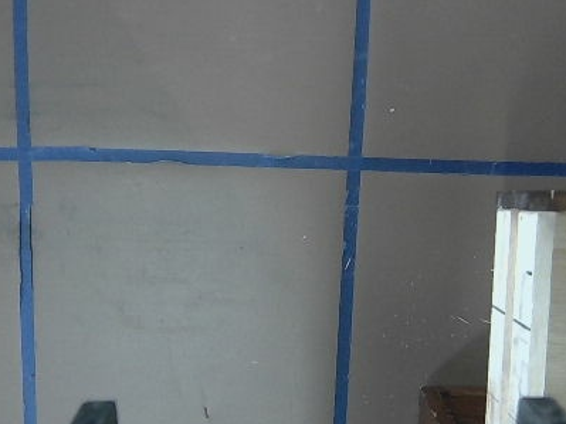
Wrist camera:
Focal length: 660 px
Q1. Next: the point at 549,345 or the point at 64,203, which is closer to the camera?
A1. The point at 549,345.

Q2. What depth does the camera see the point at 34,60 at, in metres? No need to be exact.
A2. Approx. 0.48 m.

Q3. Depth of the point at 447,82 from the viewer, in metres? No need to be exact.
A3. Approx. 0.47 m.

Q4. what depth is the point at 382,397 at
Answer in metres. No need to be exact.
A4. Approx. 0.50 m.

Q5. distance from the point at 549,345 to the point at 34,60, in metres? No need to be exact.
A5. Approx. 0.39 m.

